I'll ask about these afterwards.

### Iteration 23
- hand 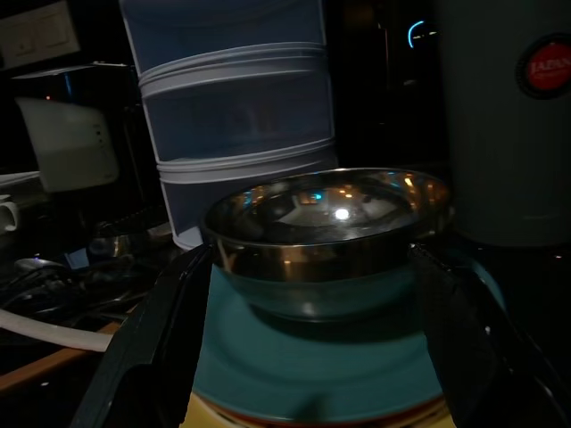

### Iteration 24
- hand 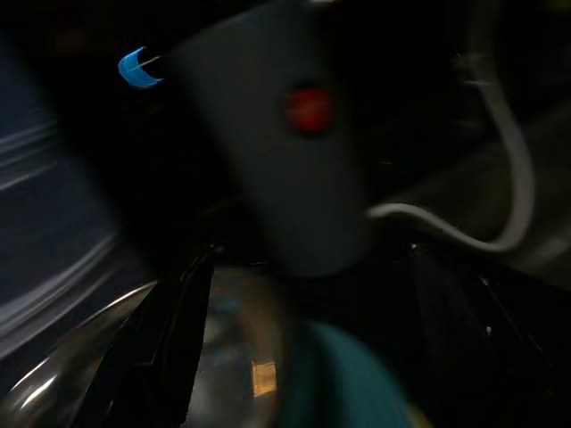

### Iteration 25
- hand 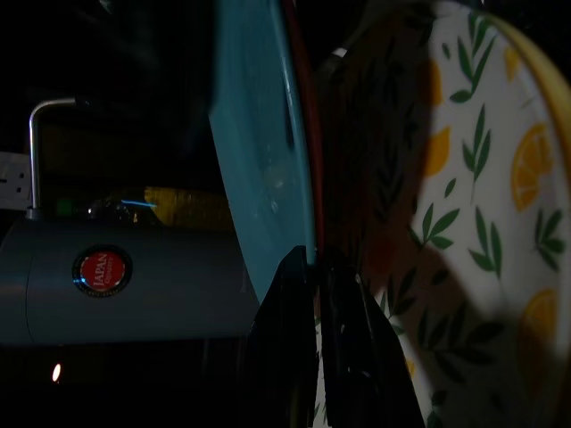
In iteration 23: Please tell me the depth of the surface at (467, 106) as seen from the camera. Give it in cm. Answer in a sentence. In camera coordinates, the surface at (467, 106) has a depth of 34 cm.
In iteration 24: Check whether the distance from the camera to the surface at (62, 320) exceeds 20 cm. yes
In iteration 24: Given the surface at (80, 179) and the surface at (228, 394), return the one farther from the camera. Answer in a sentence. Comparing the surface at (80, 179) with the surface at (228, 394), the object at greater depth is the surface at (80, 179).
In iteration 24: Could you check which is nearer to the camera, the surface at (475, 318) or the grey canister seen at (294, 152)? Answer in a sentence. Depth-wise, of the surface at (475, 318) and the grey canister seen at (294, 152), the nearer is the surface at (475, 318).
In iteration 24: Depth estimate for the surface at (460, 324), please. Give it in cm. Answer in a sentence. The surface at (460, 324) has a depth from the camera of 8 cm.
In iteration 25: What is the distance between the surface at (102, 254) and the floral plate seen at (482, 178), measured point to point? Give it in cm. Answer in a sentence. The distance of the surface at (102, 254) from the floral plate seen at (482, 178) is about 32 cm.
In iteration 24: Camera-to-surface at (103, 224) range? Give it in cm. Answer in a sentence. The estimated depth of the surface at (103, 224) from the camera is 32 cm.
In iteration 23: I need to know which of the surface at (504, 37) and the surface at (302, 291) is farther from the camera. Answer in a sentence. As for the surface at (504, 37) and the surface at (302, 291), the farther away is the surface at (504, 37).
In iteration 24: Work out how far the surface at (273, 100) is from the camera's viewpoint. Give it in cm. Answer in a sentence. Looking through the camera, the surface at (273, 100) is about 30 cm away.
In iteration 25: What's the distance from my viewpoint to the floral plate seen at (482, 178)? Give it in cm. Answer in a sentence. Looking through the camera, the floral plate seen at (482, 178) is about 10 cm away.
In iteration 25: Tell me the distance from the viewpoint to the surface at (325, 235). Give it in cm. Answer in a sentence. Looking through the camera, the surface at (325, 235) is about 9 cm away.
